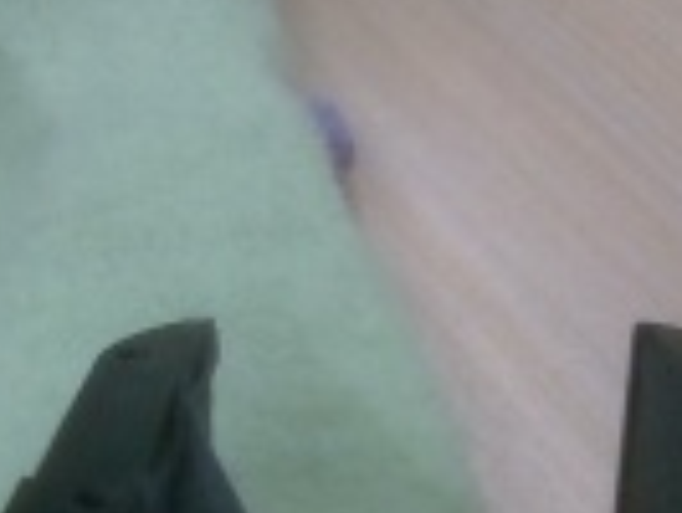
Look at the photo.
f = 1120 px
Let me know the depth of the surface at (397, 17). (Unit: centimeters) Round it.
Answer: 17 cm
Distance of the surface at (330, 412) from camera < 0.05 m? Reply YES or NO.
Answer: NO
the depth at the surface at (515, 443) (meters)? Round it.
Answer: 0.14 m
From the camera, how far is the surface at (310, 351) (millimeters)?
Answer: 121 mm
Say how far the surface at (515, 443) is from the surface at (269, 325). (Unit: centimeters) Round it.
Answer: 4 cm
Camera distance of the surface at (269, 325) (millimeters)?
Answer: 122 mm
